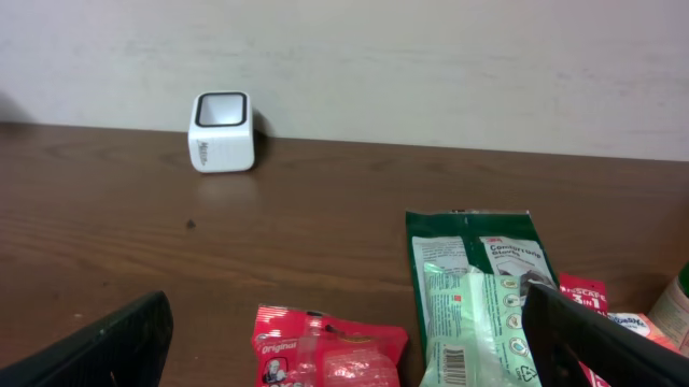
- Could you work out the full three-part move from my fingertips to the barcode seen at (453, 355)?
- right: 76 millimetres; down: 127 millimetres; forward: 97 millimetres
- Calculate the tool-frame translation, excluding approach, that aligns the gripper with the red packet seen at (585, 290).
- right: 192 millimetres; down: 114 millimetres
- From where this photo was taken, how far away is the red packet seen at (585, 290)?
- 274 millimetres
